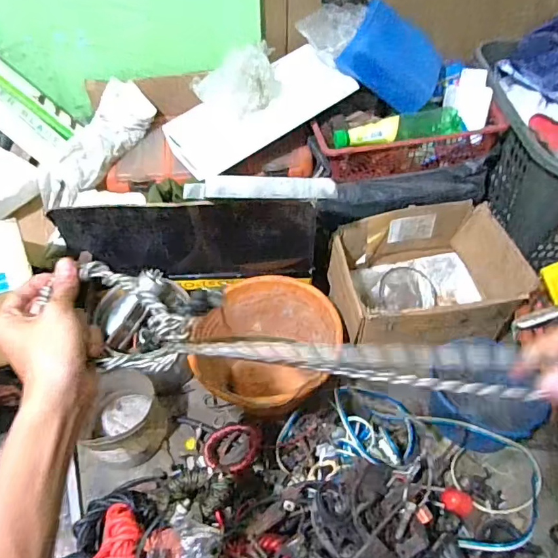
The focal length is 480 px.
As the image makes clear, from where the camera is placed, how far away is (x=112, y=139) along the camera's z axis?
898mm

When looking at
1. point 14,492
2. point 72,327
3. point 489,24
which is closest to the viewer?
point 14,492

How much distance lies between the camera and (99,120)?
0.940 meters

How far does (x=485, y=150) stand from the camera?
36.66 inches

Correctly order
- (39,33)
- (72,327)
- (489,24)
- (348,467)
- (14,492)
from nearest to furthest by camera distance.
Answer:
(14,492)
(72,327)
(348,467)
(39,33)
(489,24)

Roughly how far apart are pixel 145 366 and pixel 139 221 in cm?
42.3

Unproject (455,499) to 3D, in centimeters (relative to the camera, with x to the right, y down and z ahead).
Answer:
(27.2, 34.1, 74.6)

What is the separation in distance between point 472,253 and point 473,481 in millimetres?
408

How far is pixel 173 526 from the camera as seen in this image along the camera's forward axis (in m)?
0.691

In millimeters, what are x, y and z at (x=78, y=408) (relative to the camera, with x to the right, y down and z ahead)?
(-155, 100, 362)

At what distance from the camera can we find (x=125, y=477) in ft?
2.649

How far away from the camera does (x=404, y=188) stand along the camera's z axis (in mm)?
925

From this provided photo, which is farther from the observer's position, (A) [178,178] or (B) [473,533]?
(A) [178,178]

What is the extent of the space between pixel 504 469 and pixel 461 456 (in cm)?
7.4

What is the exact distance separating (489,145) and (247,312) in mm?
550

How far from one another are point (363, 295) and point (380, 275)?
0.052 metres

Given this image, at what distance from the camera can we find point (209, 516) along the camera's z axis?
2.353 ft

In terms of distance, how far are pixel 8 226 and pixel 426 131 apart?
0.721 metres

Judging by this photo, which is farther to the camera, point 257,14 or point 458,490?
point 257,14

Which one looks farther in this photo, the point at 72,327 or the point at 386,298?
the point at 386,298

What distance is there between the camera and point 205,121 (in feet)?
2.926

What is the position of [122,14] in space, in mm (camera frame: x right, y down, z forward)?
(-285, -481, 881)

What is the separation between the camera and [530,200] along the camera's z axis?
2.934 feet
